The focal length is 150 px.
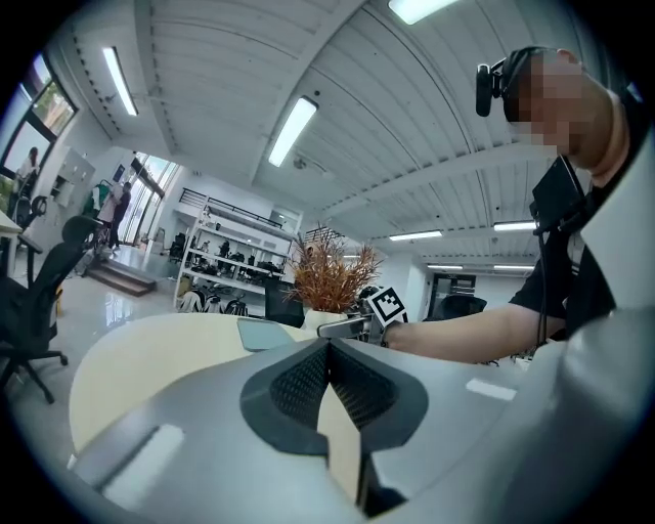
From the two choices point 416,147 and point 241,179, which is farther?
point 241,179

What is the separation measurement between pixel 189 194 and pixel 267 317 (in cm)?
900.3

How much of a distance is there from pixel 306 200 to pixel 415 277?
4.012 metres

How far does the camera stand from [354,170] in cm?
229.4

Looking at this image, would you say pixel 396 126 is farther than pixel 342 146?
No

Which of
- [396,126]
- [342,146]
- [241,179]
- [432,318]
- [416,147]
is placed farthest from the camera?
[241,179]

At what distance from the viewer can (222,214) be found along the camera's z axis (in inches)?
104.30

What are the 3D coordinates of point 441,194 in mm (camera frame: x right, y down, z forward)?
(1938, -1124, 2143)

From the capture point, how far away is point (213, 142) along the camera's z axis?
1993 millimetres

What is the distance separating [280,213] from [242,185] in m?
4.835

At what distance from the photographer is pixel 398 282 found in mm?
4598

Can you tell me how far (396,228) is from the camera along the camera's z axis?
152.82 inches

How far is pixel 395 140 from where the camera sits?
1.526m

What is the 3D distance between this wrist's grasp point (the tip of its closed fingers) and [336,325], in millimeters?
186

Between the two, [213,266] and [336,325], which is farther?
[213,266]

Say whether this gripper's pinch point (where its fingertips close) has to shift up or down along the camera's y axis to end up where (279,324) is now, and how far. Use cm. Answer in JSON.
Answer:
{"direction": "down", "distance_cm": 33.2}

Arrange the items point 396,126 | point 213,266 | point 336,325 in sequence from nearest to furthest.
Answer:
point 336,325, point 396,126, point 213,266

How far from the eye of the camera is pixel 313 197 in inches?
135.33

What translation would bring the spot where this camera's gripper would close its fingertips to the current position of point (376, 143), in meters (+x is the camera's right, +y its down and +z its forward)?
(0.630, -1.580, 1.561)

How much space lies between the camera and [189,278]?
2081mm

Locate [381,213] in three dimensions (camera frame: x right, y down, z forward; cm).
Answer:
(124.8, -110.4, 335.5)

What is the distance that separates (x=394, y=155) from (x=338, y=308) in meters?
2.286

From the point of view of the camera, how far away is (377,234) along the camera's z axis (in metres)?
4.637

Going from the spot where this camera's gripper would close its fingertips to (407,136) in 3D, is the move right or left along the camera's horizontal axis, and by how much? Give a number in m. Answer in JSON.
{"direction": "right", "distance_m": 0.955}

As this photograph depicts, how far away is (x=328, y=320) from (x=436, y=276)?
19.538 ft

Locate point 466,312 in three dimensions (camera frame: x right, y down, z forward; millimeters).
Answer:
(767, 283, 658)

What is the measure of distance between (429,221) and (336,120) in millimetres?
2804
